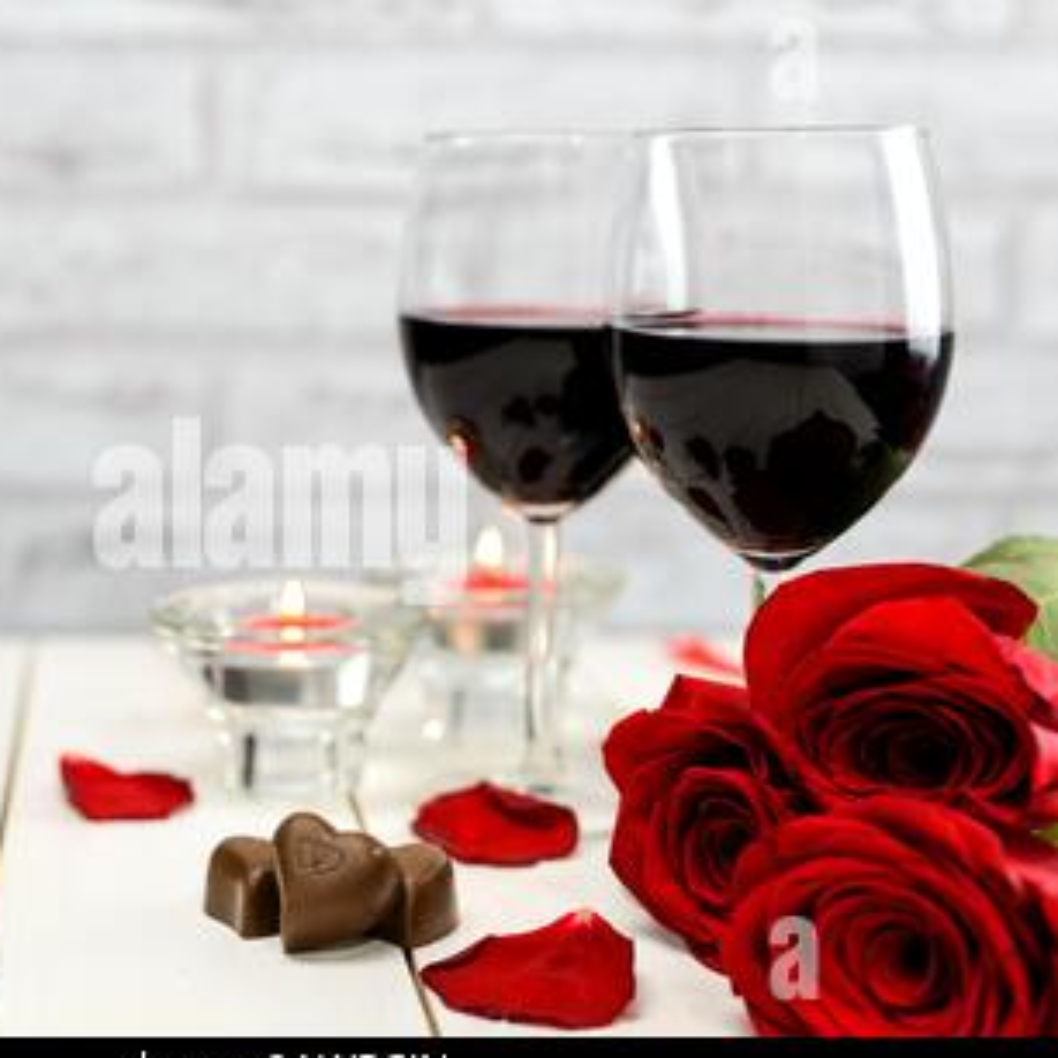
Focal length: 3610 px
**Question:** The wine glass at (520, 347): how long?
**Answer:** 180 millimetres.

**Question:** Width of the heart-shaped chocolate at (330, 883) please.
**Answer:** 29 millimetres.

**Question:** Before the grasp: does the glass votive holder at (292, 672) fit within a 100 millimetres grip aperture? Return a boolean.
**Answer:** True

